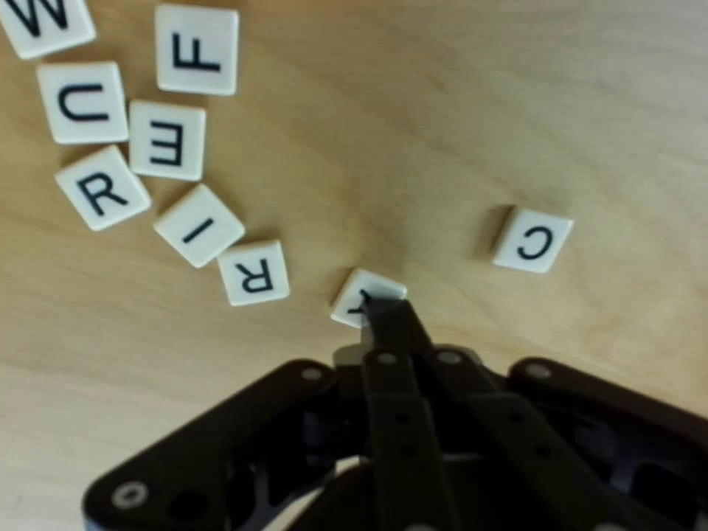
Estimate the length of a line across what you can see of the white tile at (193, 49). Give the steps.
Real size: about 1.9 cm
Opposite edges: (156, 48), (238, 51)
Apparent size = sqrt((238 - 156)^2 + (51 - 48)^2) = 82 px
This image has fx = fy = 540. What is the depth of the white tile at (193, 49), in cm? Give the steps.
Distance from the camera = focal length * real size / apparent size = 540 * 1.9 / 82 = 12.5 cm
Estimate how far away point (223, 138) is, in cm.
14.2
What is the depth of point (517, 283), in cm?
17.4
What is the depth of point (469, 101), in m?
0.142
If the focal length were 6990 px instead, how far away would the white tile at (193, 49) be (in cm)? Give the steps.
Distance from the camera = focal length * real size / apparent size = 6990 * 1.9 / 82 = 162.0 cm
